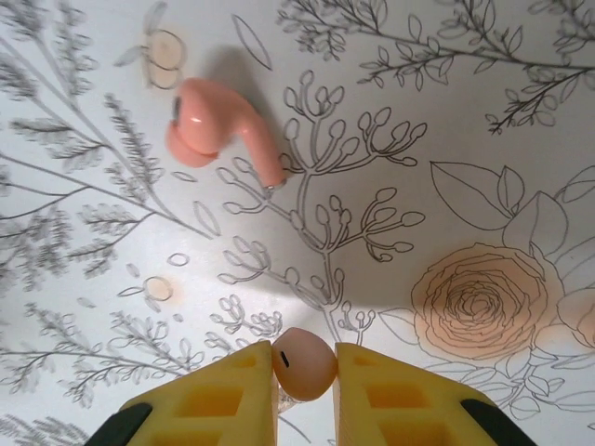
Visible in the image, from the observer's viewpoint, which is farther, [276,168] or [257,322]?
[257,322]

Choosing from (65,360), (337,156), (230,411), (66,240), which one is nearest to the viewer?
(230,411)

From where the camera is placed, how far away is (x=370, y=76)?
8.5 centimetres

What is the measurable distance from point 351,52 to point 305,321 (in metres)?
0.076

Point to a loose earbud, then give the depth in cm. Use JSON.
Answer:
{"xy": [218, 130], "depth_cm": 8.1}

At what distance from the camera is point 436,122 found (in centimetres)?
8.6

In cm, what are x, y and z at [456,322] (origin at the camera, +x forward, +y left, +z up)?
(10.6, -4.6, -2.9)

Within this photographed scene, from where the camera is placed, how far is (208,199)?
101 mm

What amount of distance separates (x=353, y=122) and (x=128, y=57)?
0.191ft

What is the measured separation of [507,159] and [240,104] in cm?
6.5

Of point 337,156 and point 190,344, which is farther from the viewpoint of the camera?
point 190,344

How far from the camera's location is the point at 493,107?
84mm

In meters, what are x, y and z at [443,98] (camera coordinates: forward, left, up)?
(0.084, -0.034, 0.029)

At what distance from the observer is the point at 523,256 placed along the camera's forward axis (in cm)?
9.6

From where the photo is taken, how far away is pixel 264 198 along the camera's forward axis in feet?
0.325

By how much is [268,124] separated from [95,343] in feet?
0.328

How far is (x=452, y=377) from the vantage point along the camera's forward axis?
0.113 m

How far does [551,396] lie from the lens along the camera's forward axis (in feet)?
0.365
